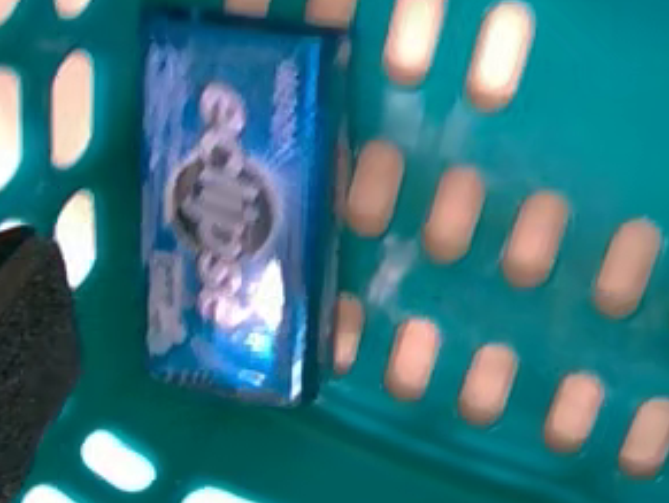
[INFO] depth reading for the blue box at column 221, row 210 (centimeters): 18.1
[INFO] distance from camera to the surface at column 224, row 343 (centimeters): 19.2
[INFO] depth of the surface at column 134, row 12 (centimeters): 17.8
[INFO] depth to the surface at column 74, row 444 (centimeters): 20.0
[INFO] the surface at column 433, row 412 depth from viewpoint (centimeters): 21.1
